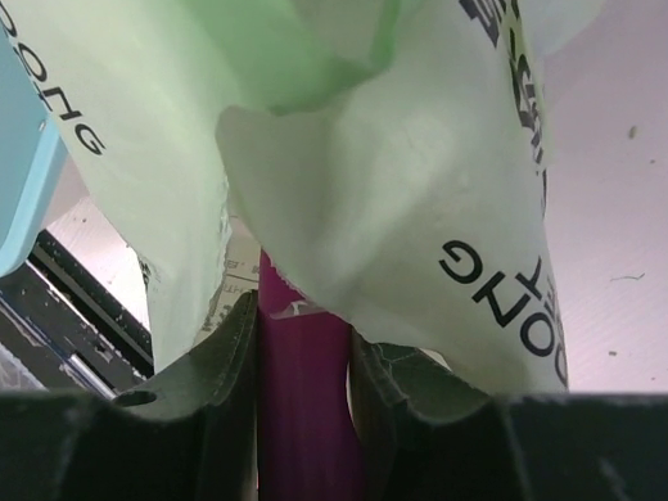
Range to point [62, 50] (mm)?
83
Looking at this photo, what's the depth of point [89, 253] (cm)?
41.4
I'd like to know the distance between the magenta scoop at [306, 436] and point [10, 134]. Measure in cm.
23.4
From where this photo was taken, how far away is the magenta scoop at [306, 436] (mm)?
101
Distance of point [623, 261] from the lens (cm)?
28.5
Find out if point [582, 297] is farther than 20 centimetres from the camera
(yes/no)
yes
